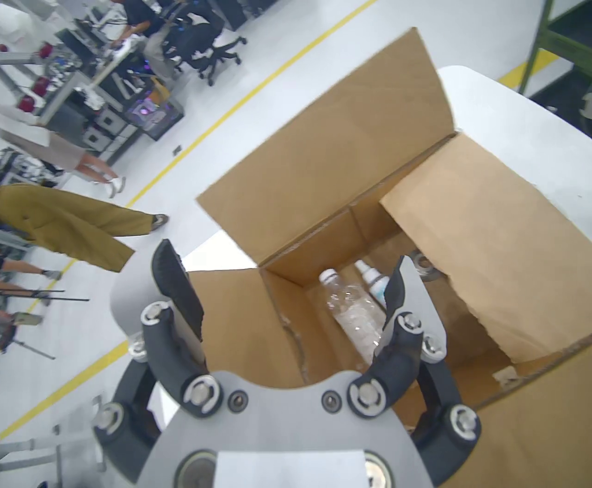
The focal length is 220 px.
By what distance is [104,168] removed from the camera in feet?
7.535

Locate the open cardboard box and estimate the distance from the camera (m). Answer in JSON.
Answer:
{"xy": [333, 162], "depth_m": 0.264}

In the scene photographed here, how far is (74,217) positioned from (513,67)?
2561mm

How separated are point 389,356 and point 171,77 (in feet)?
12.570

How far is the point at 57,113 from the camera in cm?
237.9

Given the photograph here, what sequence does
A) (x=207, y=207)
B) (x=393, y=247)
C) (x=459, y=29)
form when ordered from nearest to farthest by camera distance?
(x=207, y=207) < (x=393, y=247) < (x=459, y=29)

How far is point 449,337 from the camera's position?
1.030 feet

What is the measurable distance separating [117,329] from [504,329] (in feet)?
7.191

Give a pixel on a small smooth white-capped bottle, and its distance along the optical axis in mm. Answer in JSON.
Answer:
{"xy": [373, 279], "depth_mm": 355}

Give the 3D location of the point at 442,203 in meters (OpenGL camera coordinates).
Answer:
(0.173, 0.047, -0.242)

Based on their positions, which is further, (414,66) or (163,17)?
(163,17)

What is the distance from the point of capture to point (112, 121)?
100.20 inches

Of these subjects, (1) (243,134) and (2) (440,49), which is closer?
(2) (440,49)

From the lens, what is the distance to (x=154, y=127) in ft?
7.797

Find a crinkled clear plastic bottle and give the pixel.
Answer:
[351,308]

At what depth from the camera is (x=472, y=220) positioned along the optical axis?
22.1 cm

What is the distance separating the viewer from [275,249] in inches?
12.24

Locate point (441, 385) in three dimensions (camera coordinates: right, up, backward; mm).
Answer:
(52, -47, -71)

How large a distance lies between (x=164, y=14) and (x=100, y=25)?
94.1 cm

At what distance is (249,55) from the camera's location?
224.8 centimetres
